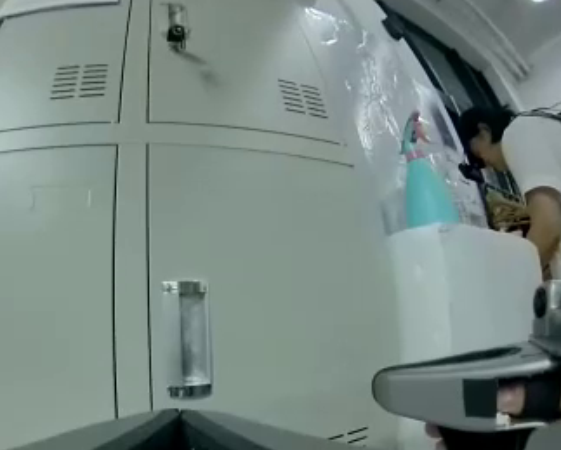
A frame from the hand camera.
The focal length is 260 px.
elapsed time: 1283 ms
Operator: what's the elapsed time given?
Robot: 1283 ms
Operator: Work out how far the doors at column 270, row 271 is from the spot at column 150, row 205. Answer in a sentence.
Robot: It's about 13.3 centimeters.
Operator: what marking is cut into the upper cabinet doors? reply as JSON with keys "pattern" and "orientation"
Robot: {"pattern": "groups of parallel vent slots", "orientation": "roughly horizontal"}
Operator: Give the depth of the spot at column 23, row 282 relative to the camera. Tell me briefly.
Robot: Around 14.8 centimeters.
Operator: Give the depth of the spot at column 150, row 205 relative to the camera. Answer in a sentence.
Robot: I'd estimate 22.7 centimeters.
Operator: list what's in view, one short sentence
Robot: Pale cabinet doors with a handle and a lock, a teal spray bottle on a white box-like object, a person in a white top, and parts of the gripper.
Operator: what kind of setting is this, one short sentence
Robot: It's an indoor room with the camera right up against a bank of pale metal cabinets.
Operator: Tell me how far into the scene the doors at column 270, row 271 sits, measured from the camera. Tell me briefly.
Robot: About 26.1 centimeters from the camera.
